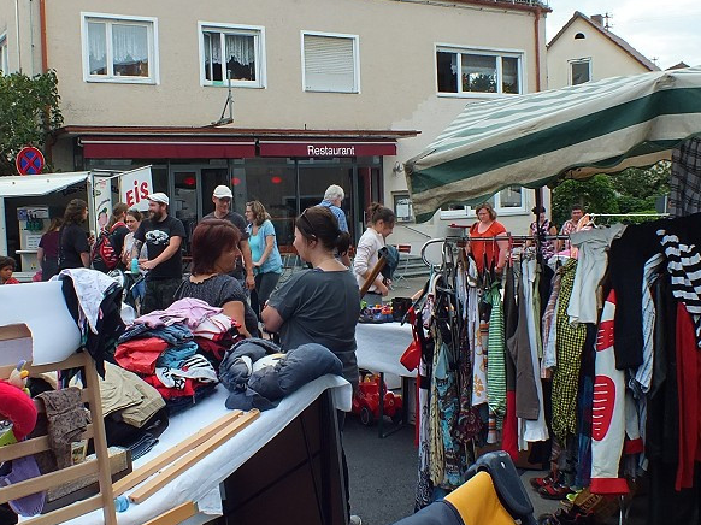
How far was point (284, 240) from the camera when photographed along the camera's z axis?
55.9ft

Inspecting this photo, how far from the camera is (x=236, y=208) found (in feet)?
52.9

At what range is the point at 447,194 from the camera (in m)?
3.75

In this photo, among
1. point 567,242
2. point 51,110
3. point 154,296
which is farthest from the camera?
point 51,110

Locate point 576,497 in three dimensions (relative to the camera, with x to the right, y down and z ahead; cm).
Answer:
(119, 124, 427)

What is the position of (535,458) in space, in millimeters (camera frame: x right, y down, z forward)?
(1002, 1067, 4395)

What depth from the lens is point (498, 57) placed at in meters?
20.0

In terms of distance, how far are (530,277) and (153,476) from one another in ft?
6.84

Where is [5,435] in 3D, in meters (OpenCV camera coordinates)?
(-1.07, 0.53, 2.38)

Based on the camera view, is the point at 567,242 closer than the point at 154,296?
Yes

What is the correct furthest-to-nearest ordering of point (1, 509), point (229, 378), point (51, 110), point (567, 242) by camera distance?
point (51, 110) > point (567, 242) > point (229, 378) > point (1, 509)

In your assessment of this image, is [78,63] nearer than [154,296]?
No

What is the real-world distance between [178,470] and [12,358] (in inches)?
29.6

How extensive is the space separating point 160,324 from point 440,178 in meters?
1.47

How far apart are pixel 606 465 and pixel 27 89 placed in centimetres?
1318

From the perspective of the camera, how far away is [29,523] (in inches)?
83.6

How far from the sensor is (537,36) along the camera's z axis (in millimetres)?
20239

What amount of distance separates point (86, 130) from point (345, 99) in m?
5.96

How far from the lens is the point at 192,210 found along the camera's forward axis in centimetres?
1581

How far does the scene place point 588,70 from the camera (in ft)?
98.5

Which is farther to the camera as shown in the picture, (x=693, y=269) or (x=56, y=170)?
(x=56, y=170)

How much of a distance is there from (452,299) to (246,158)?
491 inches

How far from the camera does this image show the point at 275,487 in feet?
11.9
